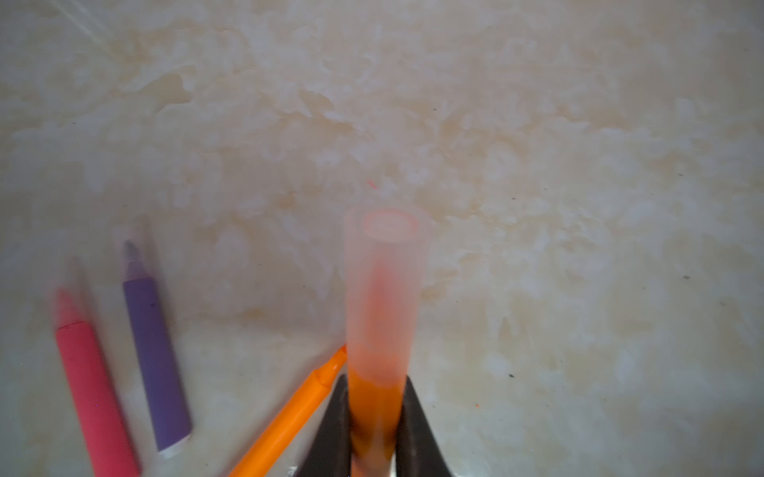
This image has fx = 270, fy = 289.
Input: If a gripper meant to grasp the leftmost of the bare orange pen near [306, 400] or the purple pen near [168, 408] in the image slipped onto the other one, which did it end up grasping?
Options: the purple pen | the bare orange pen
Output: the bare orange pen
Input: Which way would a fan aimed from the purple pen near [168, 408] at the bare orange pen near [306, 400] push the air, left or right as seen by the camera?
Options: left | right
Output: right
